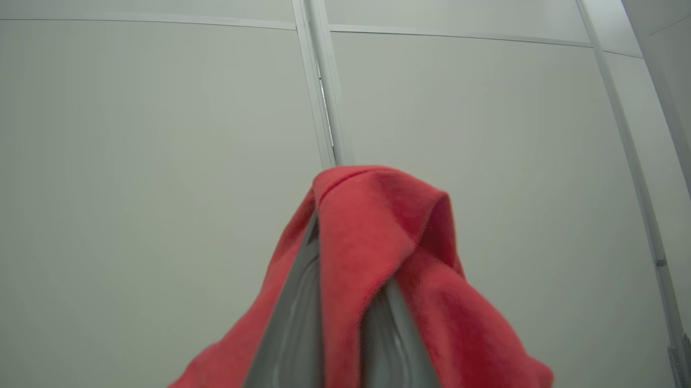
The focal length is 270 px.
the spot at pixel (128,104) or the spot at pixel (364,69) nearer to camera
spot at pixel (128,104)
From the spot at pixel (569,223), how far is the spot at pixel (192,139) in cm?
88.9
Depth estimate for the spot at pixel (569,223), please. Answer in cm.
67.2
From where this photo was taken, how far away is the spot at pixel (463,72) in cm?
64.6
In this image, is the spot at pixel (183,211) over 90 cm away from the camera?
No
